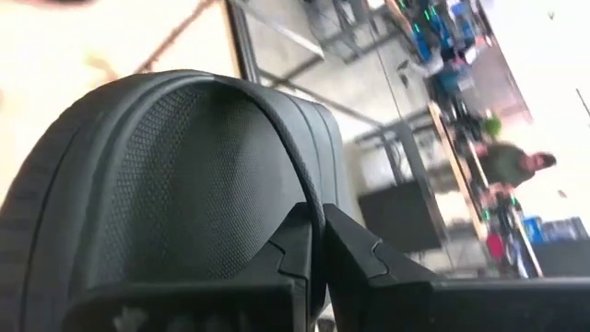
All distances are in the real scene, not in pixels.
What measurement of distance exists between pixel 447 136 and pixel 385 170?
83.3cm

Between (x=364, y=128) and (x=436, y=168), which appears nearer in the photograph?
(x=436, y=168)

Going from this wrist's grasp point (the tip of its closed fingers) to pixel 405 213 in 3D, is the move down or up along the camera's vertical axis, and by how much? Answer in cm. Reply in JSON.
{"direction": "down", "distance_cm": 39.3}

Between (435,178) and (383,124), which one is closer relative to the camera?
(435,178)

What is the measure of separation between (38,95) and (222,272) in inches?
12.44

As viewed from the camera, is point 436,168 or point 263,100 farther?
point 436,168

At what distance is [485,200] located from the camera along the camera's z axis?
272.8cm

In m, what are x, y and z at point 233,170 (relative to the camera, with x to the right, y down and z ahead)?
(-0.024, 0.003, 0.119)

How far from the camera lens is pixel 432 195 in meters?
2.557

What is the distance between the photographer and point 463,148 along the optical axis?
2.763m

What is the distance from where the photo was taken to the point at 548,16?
12.253 feet

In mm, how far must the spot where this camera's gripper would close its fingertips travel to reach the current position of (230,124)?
48

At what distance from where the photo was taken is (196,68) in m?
0.489

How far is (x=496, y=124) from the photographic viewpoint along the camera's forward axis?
9.237 ft

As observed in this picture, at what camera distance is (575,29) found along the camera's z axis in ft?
11.719

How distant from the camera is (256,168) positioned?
0.129 m

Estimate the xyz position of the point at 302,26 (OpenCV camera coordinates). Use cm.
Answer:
(10.2, -141.1, 307.4)

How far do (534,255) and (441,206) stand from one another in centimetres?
77.1

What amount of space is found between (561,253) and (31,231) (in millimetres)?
3167

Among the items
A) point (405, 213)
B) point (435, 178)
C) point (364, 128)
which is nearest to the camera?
point (405, 213)

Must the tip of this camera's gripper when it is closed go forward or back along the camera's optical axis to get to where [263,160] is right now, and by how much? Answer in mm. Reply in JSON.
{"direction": "forward", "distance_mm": 23}

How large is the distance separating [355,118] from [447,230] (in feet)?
4.823

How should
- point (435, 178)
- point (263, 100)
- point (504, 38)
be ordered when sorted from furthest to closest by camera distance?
point (504, 38)
point (435, 178)
point (263, 100)

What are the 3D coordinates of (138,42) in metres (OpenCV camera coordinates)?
(-0.216, -0.169, 0.417)

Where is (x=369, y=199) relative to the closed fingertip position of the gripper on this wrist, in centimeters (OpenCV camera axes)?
(66.8, 30.0, 256.4)

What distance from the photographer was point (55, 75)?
0.319m

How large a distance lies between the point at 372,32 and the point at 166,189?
13.137 feet
